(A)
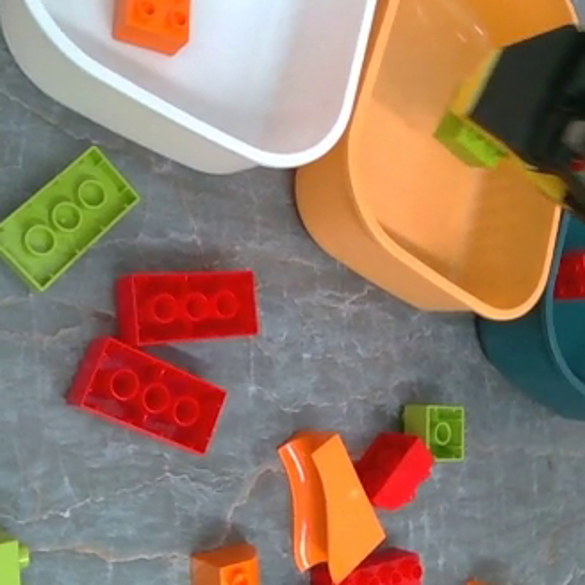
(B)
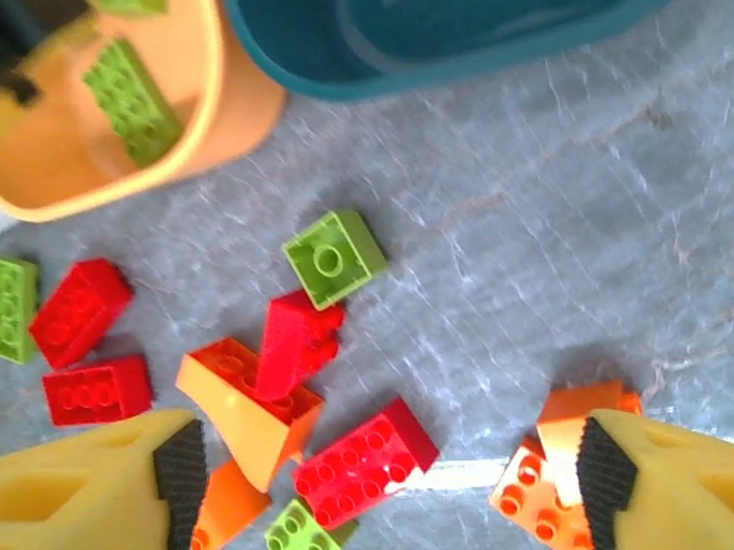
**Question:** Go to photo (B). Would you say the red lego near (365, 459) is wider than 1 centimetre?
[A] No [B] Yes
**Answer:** B

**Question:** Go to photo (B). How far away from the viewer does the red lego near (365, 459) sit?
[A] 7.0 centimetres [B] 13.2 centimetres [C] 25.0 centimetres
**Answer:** C

